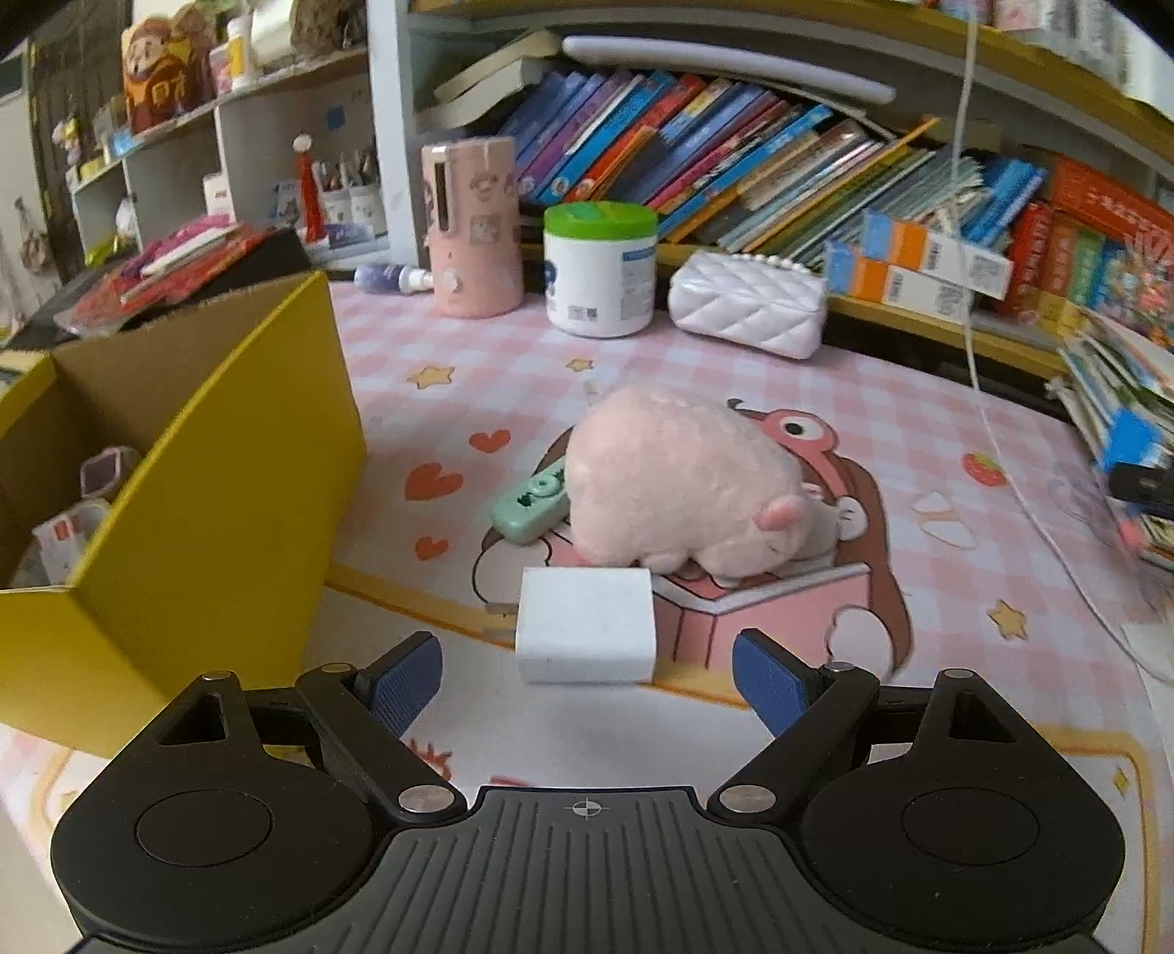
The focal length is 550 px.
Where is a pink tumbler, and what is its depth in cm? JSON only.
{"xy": [474, 228], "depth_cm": 41.8}
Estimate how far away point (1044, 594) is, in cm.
23.0
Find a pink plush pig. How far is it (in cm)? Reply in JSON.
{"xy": [687, 485], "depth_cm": 21.0}
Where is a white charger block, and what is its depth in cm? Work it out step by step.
Position in the image: (585, 635)
Opposite edges: (516, 626), (655, 626)
Size in pixels = 655 − 516 = 139 px
Physical size ≈ 5.1 cm
Distance from the camera = focal length × physical size ÷ size in pixels = 550 × 5.1 ÷ 139 = 20.2 cm
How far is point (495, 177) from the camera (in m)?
0.398
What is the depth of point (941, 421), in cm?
35.9
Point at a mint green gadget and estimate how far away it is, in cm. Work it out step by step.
Position in the image: (533, 503)
Opposite edges: (521, 483), (551, 530)
Size in pixels = √((551 − 521)² + (530 − 483)²) = 56 px
Physical size ≈ 2.8 cm
Distance from the camera = focal length × physical size ÷ size in pixels = 550 × 2.8 ÷ 56 = 27.5 cm
